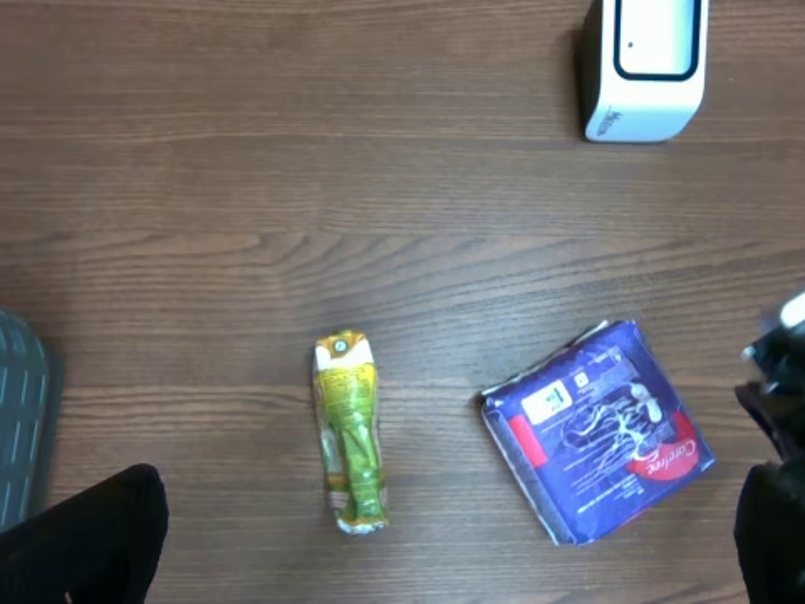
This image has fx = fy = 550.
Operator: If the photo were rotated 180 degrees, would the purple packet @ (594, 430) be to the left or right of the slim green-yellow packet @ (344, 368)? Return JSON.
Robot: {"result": "left"}
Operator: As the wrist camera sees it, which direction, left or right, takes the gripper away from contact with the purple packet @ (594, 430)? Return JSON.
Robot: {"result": "left"}
